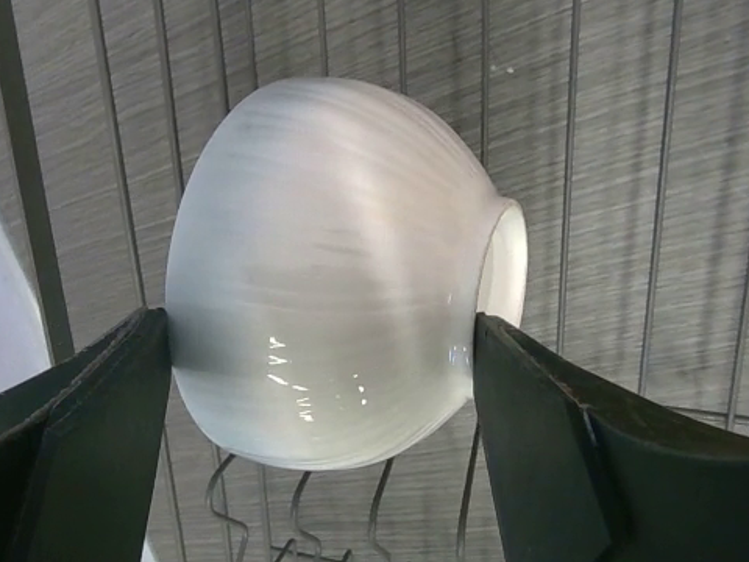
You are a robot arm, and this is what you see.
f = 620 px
Prompt: Estimate the small white bowl @ (336, 269)'s real width, not how big it looks in the image. Tell me briefly.
Response: 3.8 inches, roughly.

Prompt: Give me the depth of the small white bowl @ (336, 269). Tell me briefly.
Response: Maybe 5.2 inches.

